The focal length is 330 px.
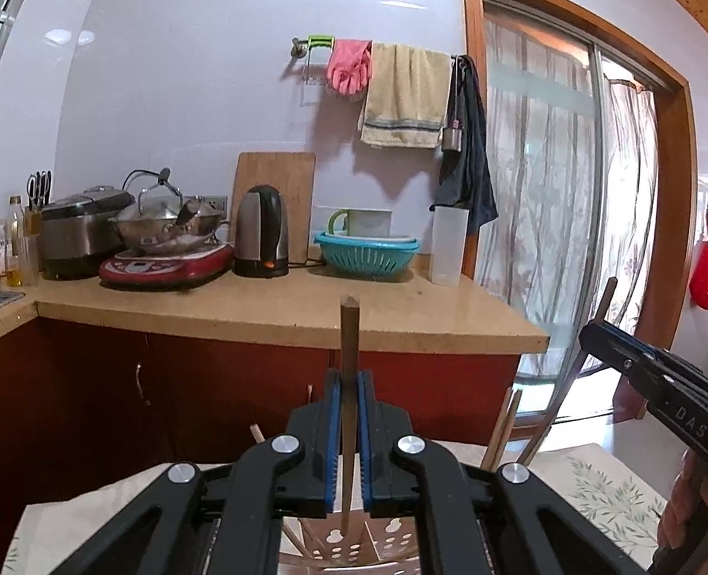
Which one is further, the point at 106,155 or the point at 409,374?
the point at 106,155

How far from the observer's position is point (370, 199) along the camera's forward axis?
41.51 inches

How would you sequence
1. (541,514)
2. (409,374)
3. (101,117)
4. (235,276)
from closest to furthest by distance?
(541,514) → (409,374) → (235,276) → (101,117)

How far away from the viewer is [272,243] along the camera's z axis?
800 millimetres

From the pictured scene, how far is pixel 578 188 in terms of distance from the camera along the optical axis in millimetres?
1256

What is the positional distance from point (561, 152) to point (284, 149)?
4.036 feet

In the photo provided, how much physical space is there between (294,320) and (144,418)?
43.7 cm

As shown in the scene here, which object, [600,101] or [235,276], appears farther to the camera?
[600,101]

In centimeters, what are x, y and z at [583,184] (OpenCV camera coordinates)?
(108.1, -49.5, 123.9)

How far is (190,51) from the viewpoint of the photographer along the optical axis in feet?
2.899

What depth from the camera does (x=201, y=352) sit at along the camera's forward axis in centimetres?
55.7

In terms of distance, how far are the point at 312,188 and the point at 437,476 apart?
101.0cm

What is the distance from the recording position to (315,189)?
103.8cm

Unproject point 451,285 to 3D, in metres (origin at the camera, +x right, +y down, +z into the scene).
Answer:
(0.264, -0.008, 0.881)

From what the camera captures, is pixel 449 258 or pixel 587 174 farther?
pixel 587 174

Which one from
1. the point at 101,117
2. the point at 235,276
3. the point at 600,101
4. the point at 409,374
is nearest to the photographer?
the point at 409,374

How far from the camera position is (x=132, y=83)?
892 mm

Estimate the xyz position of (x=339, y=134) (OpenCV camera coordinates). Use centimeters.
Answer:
(-4.7, -49.6, 99.8)

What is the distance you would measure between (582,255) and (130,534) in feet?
5.612

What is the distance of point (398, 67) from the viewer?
2.804 feet

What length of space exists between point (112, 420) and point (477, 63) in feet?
5.005

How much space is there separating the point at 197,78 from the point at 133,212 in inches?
24.87

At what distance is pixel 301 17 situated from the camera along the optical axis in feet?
2.880
